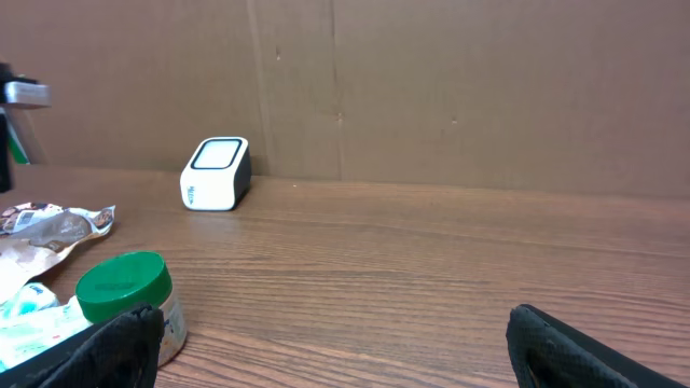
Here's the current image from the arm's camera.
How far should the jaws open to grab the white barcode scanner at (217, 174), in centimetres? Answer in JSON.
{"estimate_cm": 10.9}
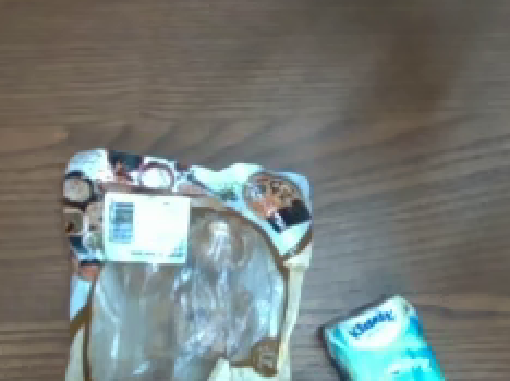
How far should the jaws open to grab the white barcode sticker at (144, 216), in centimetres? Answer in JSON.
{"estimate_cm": 4.9}
